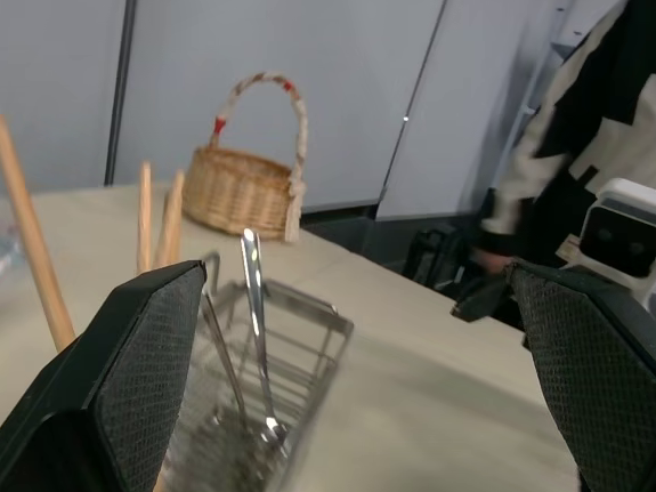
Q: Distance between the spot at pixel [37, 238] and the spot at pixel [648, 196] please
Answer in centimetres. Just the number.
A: 31.5
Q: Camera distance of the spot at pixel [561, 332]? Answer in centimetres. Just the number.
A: 8.3
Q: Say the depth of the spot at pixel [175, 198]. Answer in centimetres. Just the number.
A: 21.0
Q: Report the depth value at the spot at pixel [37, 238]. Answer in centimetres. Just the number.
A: 18.0
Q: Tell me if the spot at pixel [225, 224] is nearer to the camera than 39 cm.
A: no
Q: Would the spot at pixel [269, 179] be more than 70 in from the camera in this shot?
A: no
